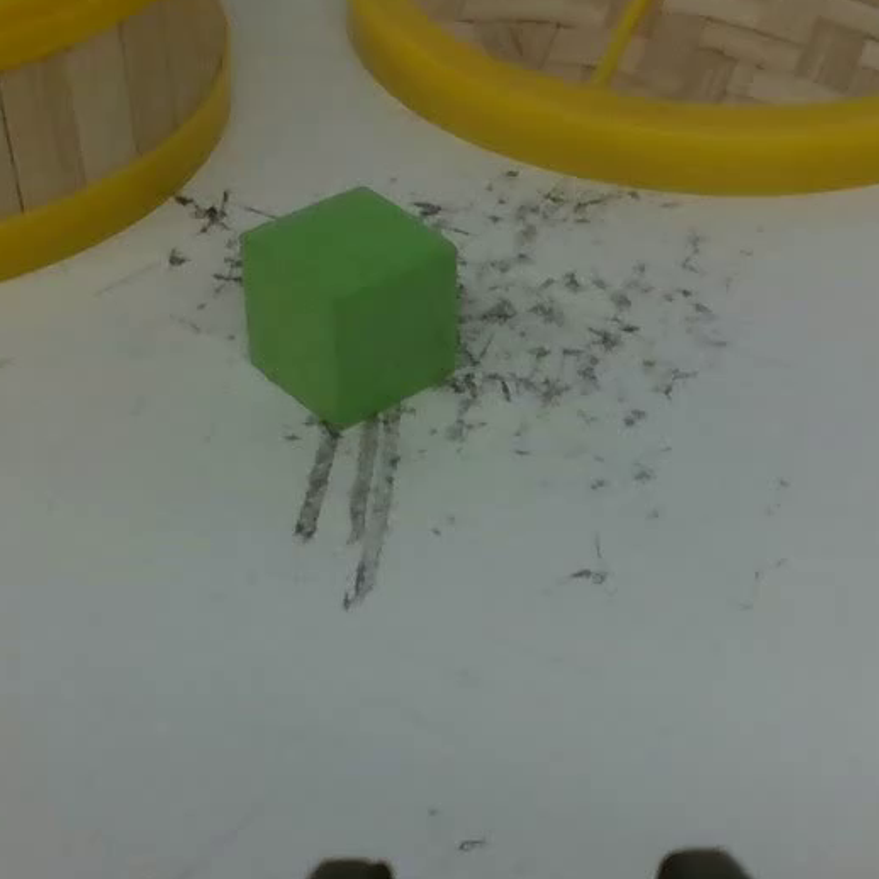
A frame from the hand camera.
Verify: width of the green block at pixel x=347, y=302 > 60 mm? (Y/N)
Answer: N
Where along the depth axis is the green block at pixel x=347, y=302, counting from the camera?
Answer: I'd say 32.0 cm.
